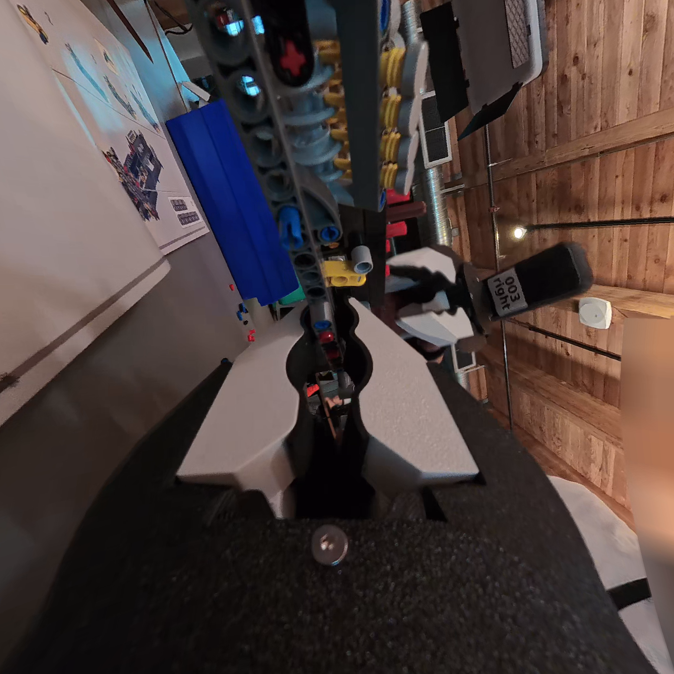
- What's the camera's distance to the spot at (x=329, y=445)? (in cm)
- The spot at (x=329, y=445) sits about 21.1 cm away.
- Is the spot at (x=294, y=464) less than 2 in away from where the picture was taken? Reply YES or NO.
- NO
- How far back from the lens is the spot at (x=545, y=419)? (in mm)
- It's about 3911 mm away.
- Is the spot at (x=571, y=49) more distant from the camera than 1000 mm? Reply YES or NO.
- YES
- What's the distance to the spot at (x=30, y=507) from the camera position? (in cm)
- The spot at (x=30, y=507) sits about 8.8 cm away.
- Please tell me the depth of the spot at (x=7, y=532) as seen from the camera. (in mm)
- Somewhere near 81 mm.
